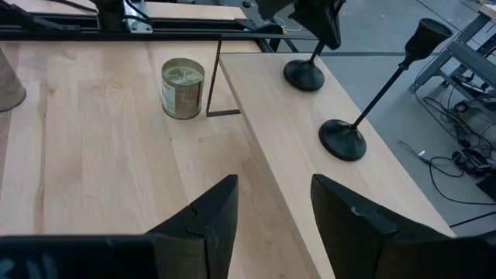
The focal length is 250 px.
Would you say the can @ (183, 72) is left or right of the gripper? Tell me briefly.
Left, I think.
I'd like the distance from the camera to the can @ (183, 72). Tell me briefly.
About 45.5 cm from the camera.
